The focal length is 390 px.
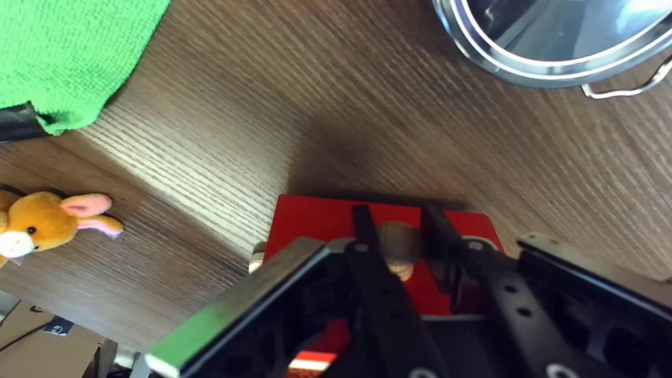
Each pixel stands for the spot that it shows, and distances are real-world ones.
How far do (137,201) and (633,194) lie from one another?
0.947 feet

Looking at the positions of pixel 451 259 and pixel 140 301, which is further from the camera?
pixel 140 301

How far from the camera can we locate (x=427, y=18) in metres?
0.168

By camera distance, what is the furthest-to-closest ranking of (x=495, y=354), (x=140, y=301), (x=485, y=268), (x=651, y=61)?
(x=140, y=301), (x=651, y=61), (x=485, y=268), (x=495, y=354)

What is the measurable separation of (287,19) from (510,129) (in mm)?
122

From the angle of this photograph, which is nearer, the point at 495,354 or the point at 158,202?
the point at 495,354

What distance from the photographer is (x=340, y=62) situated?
7.18 inches

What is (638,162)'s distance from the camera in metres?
0.203

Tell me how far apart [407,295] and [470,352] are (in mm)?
19

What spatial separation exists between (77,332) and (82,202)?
126.3 centimetres

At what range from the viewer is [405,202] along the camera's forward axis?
228mm

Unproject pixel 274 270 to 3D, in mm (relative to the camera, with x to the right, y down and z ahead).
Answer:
(-18, 24, 114)

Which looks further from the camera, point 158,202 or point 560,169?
point 158,202

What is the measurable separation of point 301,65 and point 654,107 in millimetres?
171

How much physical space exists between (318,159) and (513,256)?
14.1 cm

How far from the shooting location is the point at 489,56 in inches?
5.63

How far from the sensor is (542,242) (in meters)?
0.125

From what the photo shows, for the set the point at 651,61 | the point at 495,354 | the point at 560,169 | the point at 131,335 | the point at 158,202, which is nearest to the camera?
the point at 495,354

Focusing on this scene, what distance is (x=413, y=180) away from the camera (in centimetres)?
21.8

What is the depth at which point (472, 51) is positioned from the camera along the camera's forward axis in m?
0.143

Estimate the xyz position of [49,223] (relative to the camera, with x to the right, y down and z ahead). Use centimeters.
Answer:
(-16.1, 1.9, 21.6)

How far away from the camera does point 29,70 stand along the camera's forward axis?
0.628 ft

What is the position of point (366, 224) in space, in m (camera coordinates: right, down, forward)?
(0.012, 0.014, 0.152)
